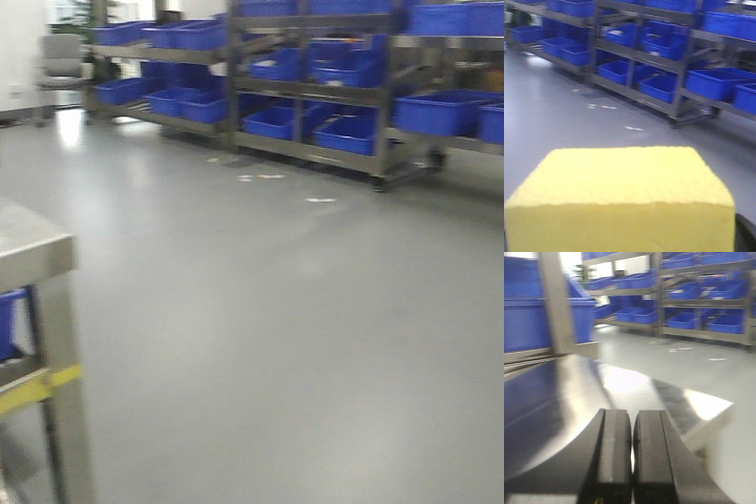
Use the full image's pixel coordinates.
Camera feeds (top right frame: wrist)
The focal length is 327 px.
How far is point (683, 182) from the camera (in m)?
0.088
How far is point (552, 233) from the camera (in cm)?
7.9
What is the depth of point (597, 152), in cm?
10.4
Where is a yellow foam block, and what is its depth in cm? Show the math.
Location: (620, 233)
Opposite edges: (506, 232), (734, 232)
Size in the image = 734 - 506 = 228 px
True size ≈ 5.7 cm
Distance = focal length · true size / size in the image = 327 · 5.7 / 228 = 8.2 cm
